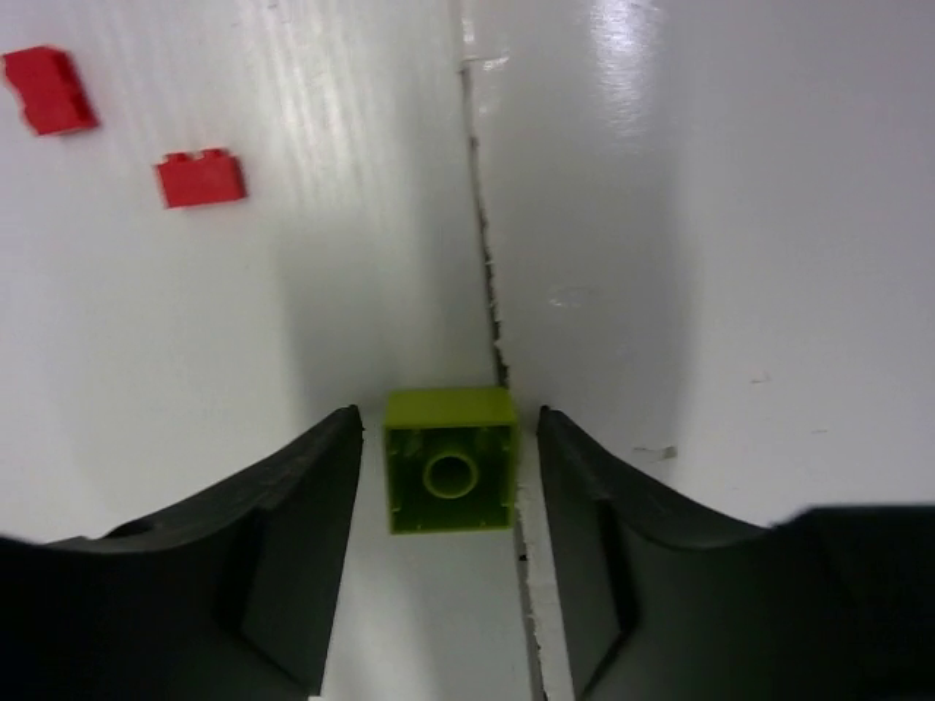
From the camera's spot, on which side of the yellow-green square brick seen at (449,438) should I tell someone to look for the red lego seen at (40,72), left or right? left
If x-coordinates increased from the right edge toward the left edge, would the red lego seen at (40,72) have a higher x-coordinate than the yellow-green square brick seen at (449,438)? yes
